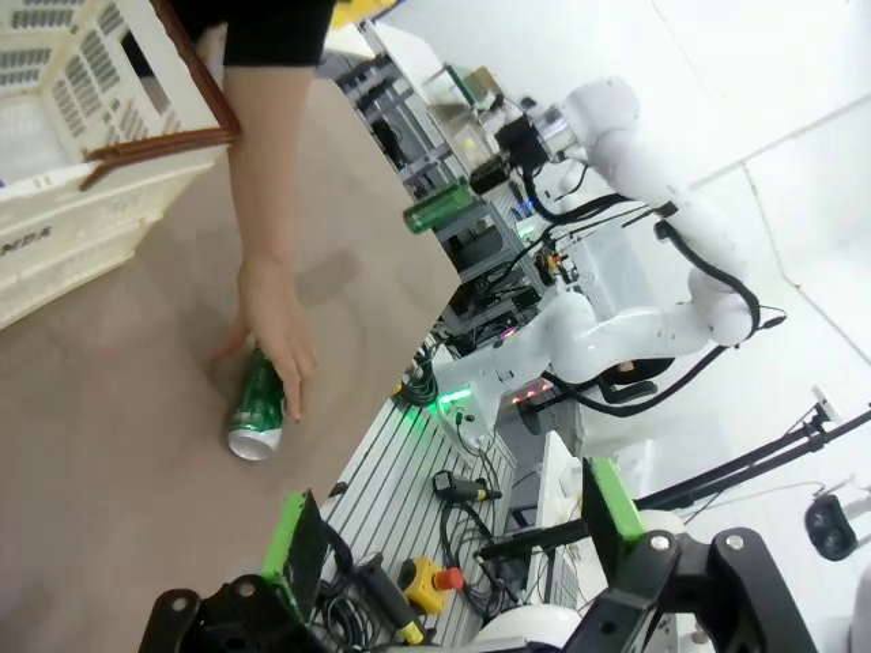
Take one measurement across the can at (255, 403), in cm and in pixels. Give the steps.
Physical size ≈ 5.2 cm
Opposite edges: (238, 399), (283, 412)
Size in the image = √((283 − 238)² + (412 − 399)²) = 47 px
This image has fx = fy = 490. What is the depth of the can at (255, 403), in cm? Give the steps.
Depth = focal length × physical size ÷ size in the image = 490 × 5.2 ÷ 47 = 54.2 cm
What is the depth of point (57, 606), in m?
0.258
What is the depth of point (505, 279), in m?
3.124
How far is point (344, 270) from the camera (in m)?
0.943
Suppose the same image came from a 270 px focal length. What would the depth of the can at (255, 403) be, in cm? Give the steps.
Depth = focal length × physical size ÷ size in the image = 270 × 5.2 ÷ 47 = 29.9 cm
